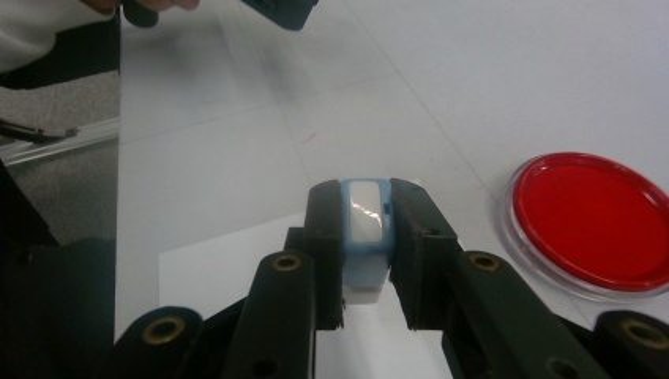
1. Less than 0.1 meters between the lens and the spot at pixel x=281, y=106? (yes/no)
No
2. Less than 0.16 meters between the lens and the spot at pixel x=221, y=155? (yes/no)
No
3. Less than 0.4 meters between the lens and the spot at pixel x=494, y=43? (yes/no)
Yes
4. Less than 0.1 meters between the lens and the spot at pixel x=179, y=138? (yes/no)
No
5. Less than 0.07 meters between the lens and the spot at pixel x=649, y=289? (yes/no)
No
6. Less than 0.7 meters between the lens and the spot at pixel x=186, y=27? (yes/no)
Yes
